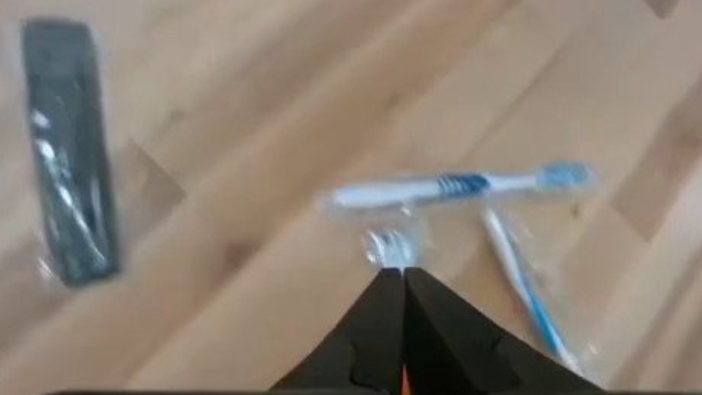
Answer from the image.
> At what distance from the camera does the spot at [43, 159] appear (millimeters)?
234
> At what distance from the camera does the spot at [467, 16] appear (millimeters)?
322
> At what distance from the camera does the spot at [173, 228] appear (millimeters)?
246
> At what distance from the camera does the spot at [536, 183] appear (millimeters)?
309
